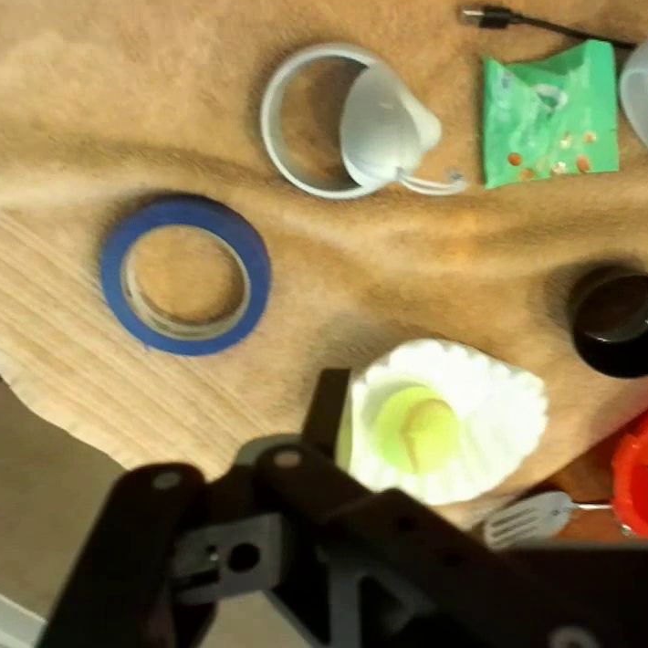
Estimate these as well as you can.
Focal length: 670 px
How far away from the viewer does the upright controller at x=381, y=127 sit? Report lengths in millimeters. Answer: 331 millimeters.
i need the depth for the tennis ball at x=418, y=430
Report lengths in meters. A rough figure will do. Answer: 0.48 meters.
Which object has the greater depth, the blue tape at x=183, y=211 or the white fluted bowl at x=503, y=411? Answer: The white fluted bowl.
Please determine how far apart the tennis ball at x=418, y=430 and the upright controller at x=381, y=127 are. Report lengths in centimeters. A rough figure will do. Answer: 23 centimeters.
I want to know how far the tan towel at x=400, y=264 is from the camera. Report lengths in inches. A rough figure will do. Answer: 18 inches.
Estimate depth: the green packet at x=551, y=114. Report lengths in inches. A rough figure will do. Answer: 16 inches.
